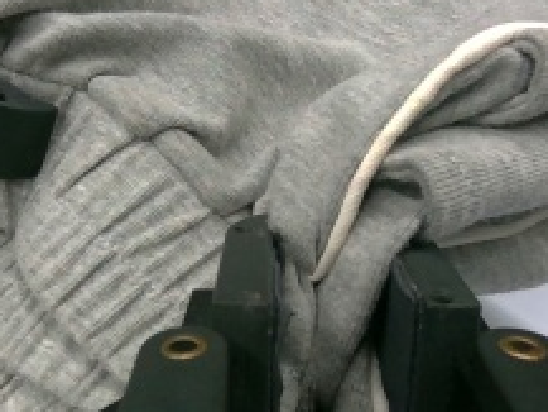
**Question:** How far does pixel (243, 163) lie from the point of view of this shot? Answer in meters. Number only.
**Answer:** 0.115

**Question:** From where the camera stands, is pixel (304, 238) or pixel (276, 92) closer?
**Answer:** pixel (304, 238)

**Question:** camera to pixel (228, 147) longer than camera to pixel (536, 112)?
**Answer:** yes

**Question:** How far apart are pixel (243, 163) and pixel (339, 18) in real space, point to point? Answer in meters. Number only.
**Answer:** 0.040

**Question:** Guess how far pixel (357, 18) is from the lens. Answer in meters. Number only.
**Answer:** 0.122

